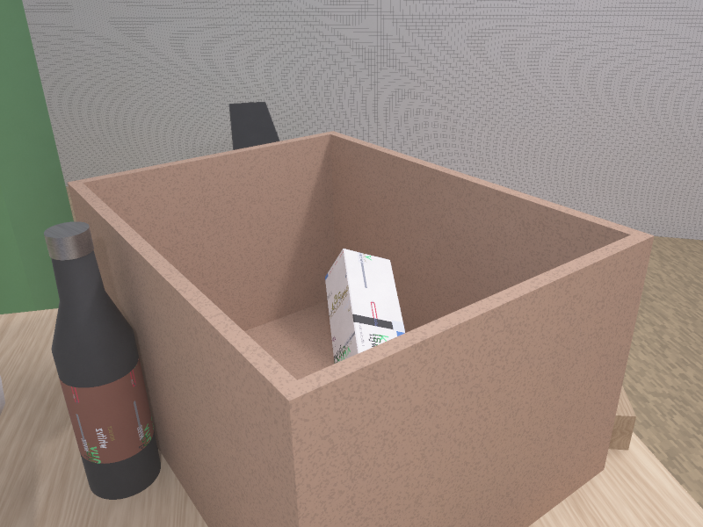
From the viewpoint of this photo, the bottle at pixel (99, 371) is 18.0 inches away.
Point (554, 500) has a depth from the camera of 19.3 inches.
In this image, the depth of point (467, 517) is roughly 16.3 inches.
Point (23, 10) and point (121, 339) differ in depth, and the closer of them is point (121, 339).
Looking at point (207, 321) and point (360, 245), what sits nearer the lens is point (207, 321).
